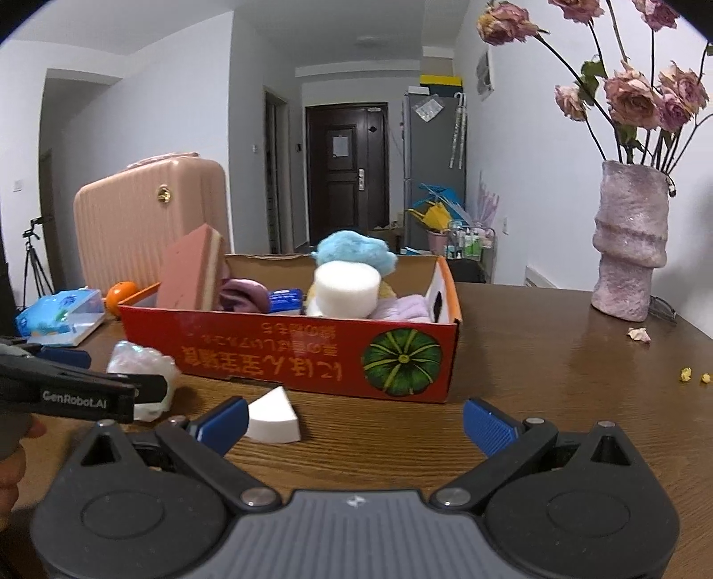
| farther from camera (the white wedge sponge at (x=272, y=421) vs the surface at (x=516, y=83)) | surface at (x=516, y=83) |
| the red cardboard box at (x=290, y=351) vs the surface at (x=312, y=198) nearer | red cardboard box at (x=290, y=351) |
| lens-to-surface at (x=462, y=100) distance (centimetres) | 235.9 |
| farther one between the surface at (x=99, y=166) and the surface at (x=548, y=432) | surface at (x=99, y=166) |
